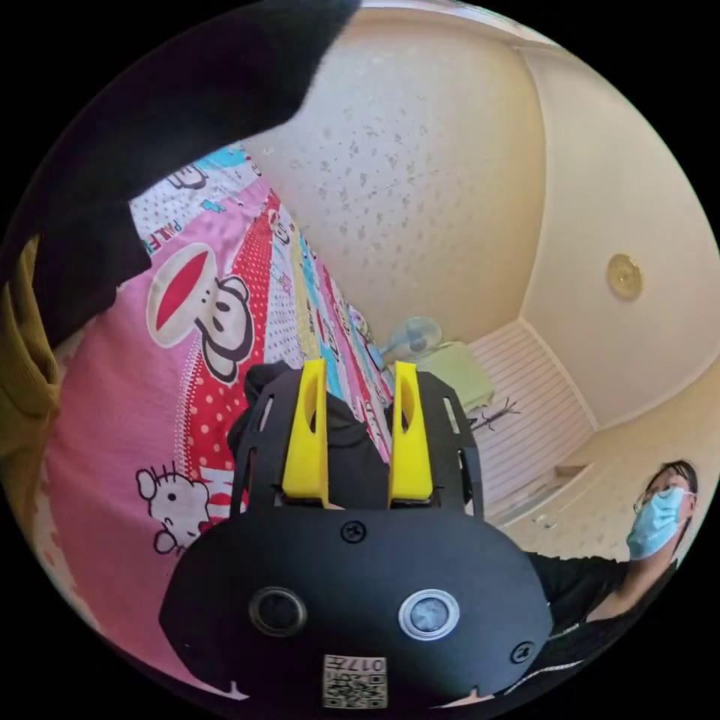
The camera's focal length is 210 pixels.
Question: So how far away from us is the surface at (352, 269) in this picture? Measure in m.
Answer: 1.547 m.

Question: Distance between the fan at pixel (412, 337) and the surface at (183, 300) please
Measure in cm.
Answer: 164.1 cm.

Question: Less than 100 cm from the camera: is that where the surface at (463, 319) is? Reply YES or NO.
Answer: NO.

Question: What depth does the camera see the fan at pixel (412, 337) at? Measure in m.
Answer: 1.696 m.

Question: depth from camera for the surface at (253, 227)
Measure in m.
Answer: 0.488 m.

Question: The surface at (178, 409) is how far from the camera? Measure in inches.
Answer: 5.6 in.

